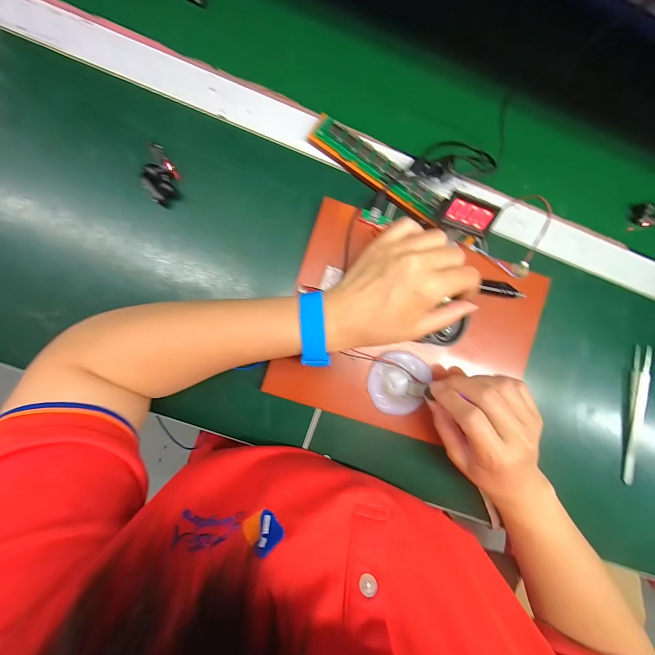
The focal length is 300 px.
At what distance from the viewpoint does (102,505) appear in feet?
0.554

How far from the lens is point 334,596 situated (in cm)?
19.3

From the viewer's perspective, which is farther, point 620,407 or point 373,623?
point 620,407

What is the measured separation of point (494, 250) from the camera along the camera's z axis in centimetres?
34.0

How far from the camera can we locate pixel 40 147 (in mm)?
296

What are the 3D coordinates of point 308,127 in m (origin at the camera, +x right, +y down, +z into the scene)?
(-0.019, -0.204, 0.309)

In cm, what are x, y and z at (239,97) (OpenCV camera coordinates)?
(-9.0, -23.4, 30.8)

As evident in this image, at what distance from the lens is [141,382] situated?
221 mm

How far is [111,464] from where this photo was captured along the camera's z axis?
186 millimetres

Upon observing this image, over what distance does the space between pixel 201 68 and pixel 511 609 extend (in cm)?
54.9

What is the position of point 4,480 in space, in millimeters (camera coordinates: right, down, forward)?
(-166, 79, 156)

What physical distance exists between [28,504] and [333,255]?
0.269 meters

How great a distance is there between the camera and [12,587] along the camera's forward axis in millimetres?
128

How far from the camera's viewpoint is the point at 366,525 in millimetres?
232

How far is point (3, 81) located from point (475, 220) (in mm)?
461

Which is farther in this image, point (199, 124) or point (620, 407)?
point (620, 407)

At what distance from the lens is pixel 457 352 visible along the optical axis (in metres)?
0.378

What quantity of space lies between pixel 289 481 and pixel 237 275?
19.7 centimetres

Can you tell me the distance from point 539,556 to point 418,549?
139 mm

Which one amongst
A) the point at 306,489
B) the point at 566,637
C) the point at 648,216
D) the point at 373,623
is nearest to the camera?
the point at 373,623

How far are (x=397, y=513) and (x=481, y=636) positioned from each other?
3.23 inches

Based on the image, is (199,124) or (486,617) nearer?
(486,617)

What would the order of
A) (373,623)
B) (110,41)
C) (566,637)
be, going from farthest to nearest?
(110,41)
(566,637)
(373,623)
